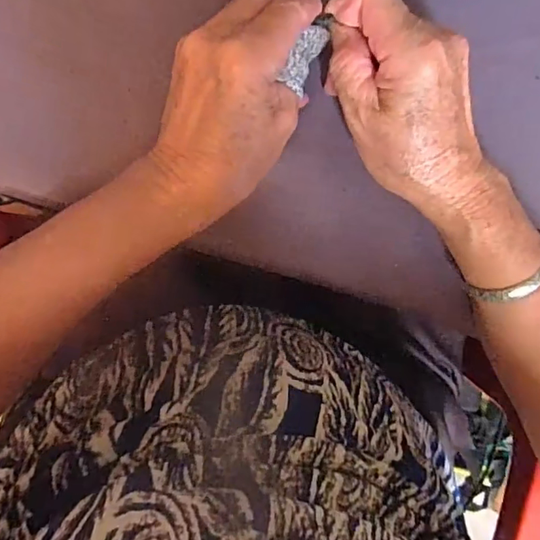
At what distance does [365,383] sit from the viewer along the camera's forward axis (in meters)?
0.33

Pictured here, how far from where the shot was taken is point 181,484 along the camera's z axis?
254mm

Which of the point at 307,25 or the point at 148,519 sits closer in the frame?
the point at 148,519

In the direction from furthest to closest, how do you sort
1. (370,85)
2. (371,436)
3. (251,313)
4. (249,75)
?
(251,313) > (371,436) > (370,85) > (249,75)

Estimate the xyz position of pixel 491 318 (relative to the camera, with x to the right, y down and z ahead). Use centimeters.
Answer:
(12.7, 2.6, 28.5)

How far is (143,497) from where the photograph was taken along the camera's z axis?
0.766 feet

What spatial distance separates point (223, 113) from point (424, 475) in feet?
0.80

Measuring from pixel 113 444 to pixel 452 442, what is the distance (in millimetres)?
273

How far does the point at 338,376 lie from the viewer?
12.60 inches

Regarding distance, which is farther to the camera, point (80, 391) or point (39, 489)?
point (80, 391)

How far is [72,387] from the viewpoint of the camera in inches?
12.94

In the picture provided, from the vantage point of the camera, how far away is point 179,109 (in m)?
0.24

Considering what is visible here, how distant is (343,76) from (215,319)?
177 millimetres

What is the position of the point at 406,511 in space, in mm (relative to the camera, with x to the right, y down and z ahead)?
(73, 126, 280)

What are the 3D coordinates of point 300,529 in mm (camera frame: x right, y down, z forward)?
(14, 114, 237)

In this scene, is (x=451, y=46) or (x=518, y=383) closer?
(x=451, y=46)

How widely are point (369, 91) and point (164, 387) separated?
20.3 cm

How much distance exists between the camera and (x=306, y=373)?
0.31 meters

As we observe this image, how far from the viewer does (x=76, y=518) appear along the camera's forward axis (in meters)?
0.23

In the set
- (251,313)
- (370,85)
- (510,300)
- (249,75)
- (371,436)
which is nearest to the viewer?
(249,75)

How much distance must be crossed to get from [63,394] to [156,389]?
67 mm

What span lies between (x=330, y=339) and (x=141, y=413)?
138mm

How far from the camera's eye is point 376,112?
24.4 centimetres
